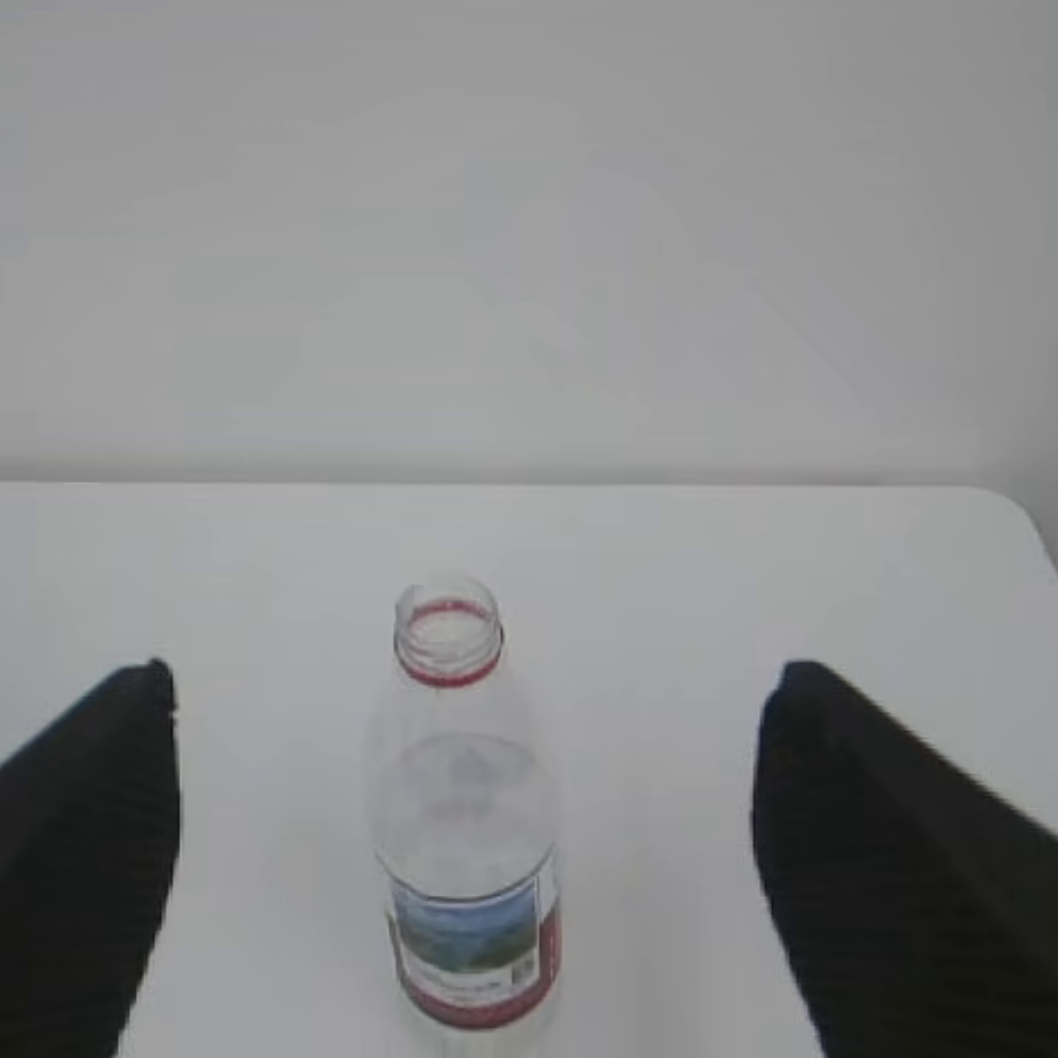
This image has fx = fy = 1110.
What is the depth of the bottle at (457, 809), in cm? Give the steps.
Real size ≈ 5.8 cm
Edge pixels: (373, 812), (557, 806)
Size in pixels = √((557 - 373)² + (812 - 806)²) = 184 px
Depth = focal length · real size / size in pixels = 1110 · 5.8 / 184 = 35.0 cm
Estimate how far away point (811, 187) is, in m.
0.557
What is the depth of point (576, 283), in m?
0.601
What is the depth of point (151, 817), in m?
0.108
